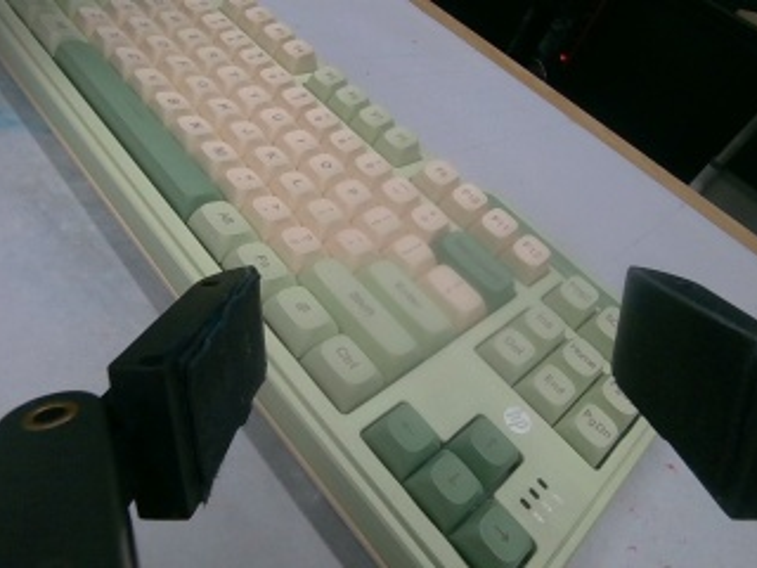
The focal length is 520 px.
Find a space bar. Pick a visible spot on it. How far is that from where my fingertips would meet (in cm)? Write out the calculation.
Where the fingertips would meet: pixel (439, 313), depth ≈ 11.2 cm
Space bar: pixel (178, 178), depth ≈ 19.3 cm
Ahead = object depth − fingertip depth = 19.3 − 11.2 = 8.1 cm
Right of the fingertips ≈ -9.2 cm
Down from the fingertips ≈ -4.6 cm
Total distance = √(ahead² + right² + down²) = √(8.1² + (-9.2)² + (-4.6)²) = 13.1 cm
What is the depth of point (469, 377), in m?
0.18
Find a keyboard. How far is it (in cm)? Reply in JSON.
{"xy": [450, 412], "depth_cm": 16.8}
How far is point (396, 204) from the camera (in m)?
0.22
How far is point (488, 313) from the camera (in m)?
0.20
